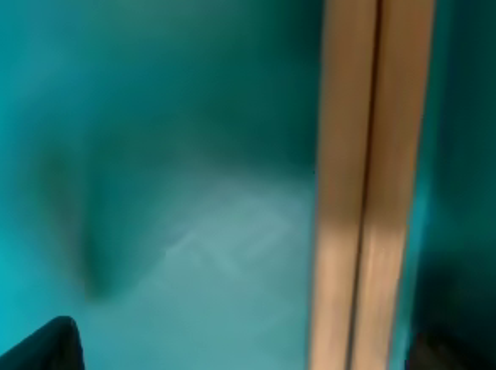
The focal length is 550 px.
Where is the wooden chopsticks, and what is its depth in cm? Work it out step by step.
Pixel: (373, 151)
Edge pixels: (319, 146), (417, 152)
Size in pixels = √((417 − 319)² + (152 − 146)²) = 98 px
Actual size ≈ 1.4 cm
Distance = focal length × actual size ÷ size in pixels = 550 × 1.4 ÷ 98 = 7.9 cm
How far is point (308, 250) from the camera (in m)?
0.09
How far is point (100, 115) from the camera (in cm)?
8.5
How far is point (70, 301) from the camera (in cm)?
10.0
